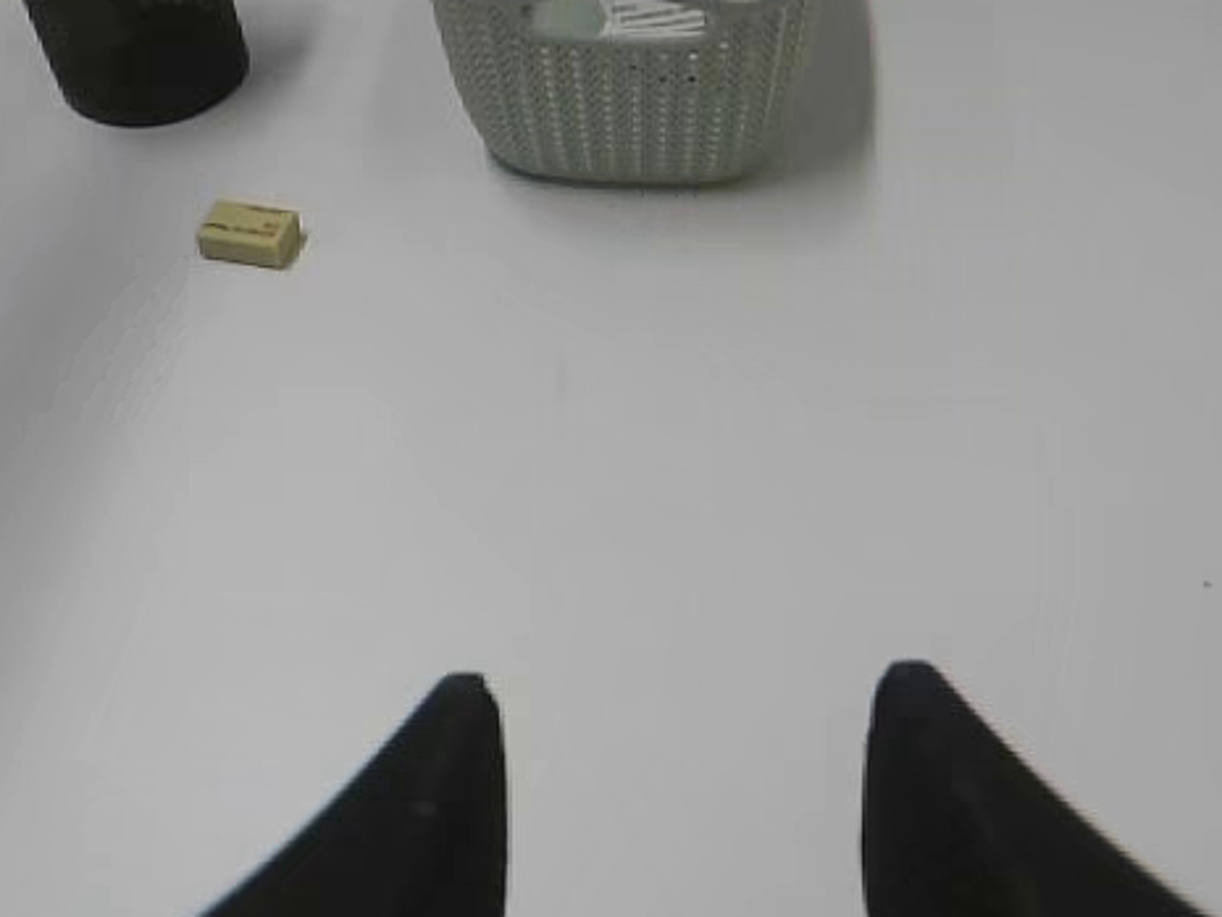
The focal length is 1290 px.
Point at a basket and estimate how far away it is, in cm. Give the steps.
Position in the image: (679, 101)
Endpoints: (448, 52), (805, 52)
Size in the image = 805 − 448 = 357 px
Actual size ≈ 13.3 cm
Depth = focal length × actual size / size in the image = 1290 × 13.3 / 357 = 48.1 cm
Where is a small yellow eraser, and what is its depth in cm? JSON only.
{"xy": [258, 235], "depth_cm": 48.4}
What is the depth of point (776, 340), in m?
0.474
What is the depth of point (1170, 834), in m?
0.363
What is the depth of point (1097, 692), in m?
0.389
